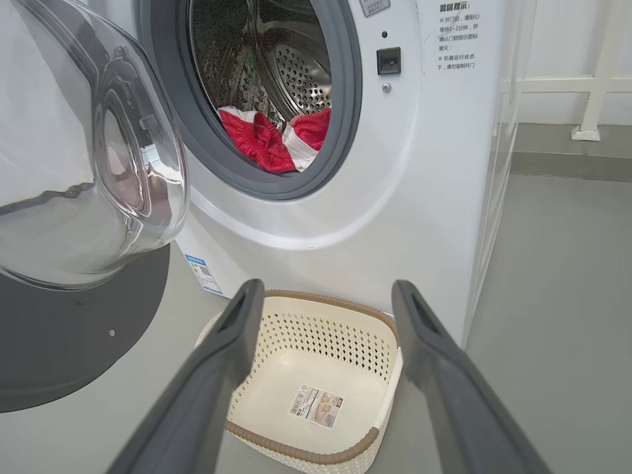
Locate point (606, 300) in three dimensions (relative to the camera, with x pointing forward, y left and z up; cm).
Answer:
(56.2, -51.8, -11.4)

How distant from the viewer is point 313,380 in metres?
0.541

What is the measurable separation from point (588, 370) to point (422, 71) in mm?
510

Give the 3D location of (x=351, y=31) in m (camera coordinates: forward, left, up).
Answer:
(0.293, -0.032, 0.188)

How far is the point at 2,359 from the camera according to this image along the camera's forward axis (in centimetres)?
21.6

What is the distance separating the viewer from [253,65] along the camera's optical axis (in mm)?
598

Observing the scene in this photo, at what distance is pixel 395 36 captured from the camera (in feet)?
0.909

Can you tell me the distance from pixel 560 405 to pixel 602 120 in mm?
898

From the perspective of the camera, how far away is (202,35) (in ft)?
1.641

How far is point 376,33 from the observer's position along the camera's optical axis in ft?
0.931

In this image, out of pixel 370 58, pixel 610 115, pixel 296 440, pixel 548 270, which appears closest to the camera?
pixel 370 58

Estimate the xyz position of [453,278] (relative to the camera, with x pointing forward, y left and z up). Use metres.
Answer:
(0.376, -0.161, -0.049)

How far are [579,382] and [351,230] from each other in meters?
0.406

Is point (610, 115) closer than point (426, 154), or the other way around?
point (426, 154)

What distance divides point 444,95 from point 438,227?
137mm

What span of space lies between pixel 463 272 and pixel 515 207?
1.966 ft

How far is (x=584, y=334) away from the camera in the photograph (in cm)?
52.0

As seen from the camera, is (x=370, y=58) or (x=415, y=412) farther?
(x=415, y=412)

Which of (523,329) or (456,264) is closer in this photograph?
(456,264)

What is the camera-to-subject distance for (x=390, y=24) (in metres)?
0.273

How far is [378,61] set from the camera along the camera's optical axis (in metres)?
0.293

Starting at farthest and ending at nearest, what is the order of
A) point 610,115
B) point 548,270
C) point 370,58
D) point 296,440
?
point 610,115 → point 548,270 → point 296,440 → point 370,58

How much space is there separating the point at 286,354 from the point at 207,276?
0.876ft
